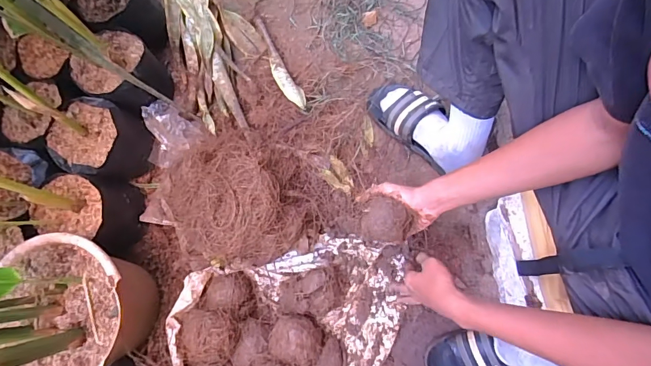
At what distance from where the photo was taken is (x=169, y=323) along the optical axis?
30.29 inches

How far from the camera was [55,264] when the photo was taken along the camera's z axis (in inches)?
27.94

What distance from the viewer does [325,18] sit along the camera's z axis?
93.9cm

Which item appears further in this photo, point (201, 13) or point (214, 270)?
point (201, 13)

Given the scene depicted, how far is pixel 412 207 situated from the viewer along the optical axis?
0.62m

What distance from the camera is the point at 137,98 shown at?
82.4 centimetres

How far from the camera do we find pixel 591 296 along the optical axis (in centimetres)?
46.7

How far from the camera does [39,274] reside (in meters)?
0.71

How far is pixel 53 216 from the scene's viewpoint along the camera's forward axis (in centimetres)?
76.2

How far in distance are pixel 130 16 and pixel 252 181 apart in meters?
0.51

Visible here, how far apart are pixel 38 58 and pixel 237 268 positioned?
0.64 m

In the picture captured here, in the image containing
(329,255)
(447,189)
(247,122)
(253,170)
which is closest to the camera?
(447,189)

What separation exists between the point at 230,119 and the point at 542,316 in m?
0.71

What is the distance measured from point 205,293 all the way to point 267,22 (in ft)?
2.10

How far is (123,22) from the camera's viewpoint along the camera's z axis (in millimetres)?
899

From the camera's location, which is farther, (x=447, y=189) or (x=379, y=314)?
(x=379, y=314)

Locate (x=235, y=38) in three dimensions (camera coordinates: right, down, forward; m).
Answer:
(-0.217, -0.347, 0.948)

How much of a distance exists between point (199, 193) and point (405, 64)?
1.697ft

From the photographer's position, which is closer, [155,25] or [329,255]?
[329,255]

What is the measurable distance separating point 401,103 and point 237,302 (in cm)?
51.4

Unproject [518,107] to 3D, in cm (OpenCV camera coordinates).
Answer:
(25.4, -9.9, 52.0)

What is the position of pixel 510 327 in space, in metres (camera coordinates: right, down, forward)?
(0.224, 0.176, 0.481)

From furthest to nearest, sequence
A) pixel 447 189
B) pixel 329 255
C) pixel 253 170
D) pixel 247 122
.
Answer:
pixel 247 122 > pixel 329 255 > pixel 253 170 > pixel 447 189
